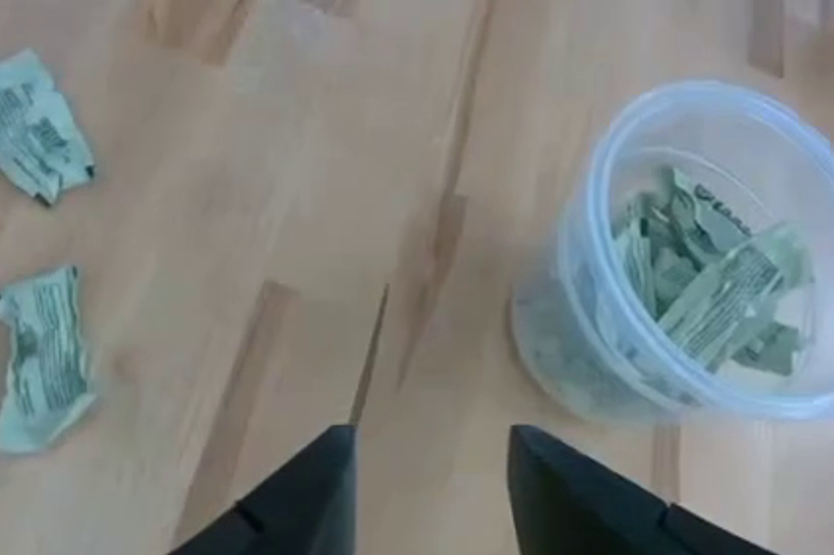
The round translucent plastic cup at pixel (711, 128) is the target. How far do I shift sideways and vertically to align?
Go 0.095 m to the right and 0.051 m up.
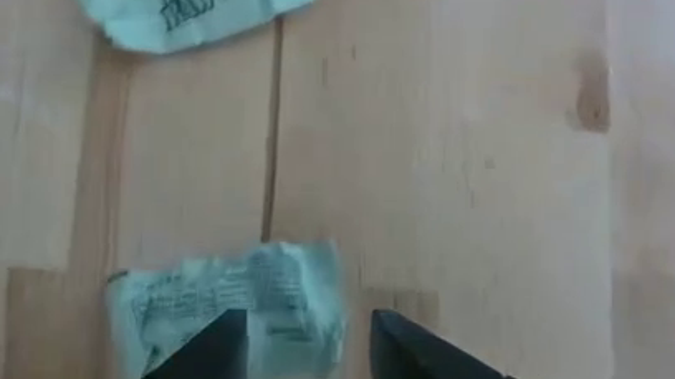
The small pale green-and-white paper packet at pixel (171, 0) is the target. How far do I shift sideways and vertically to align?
Go 0.034 m to the left and 0.066 m up.
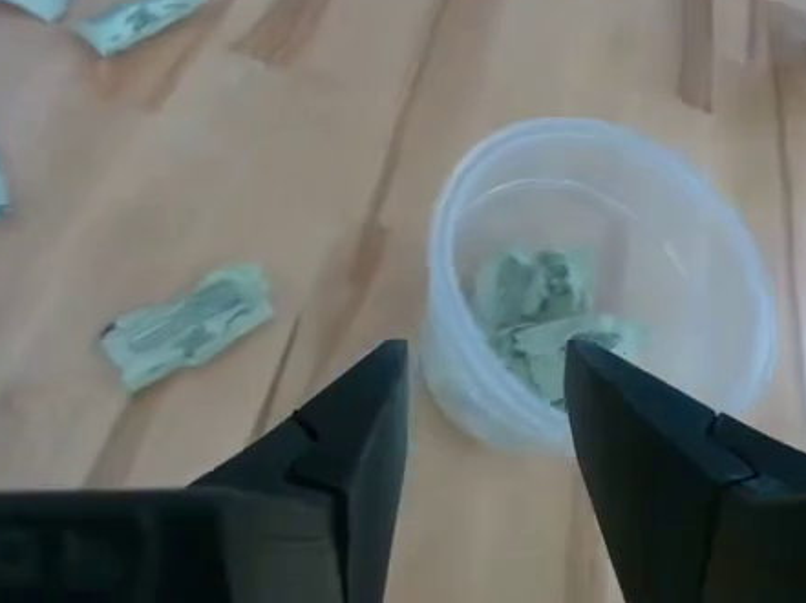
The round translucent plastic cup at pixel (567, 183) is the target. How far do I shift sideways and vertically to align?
Go 0.032 m to the right and 0.012 m up.
